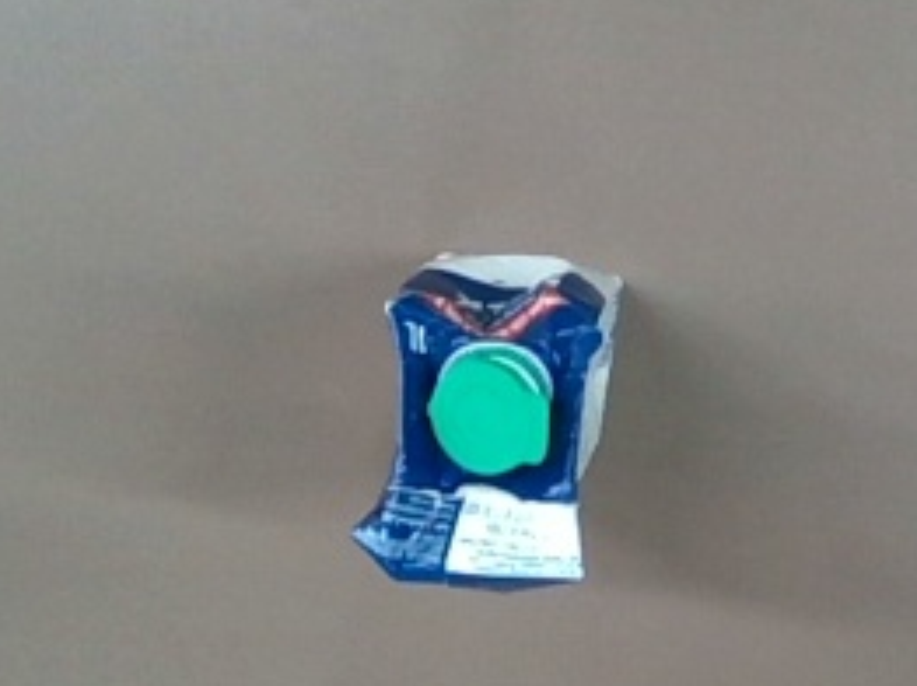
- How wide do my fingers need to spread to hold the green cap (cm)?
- 3.2 cm
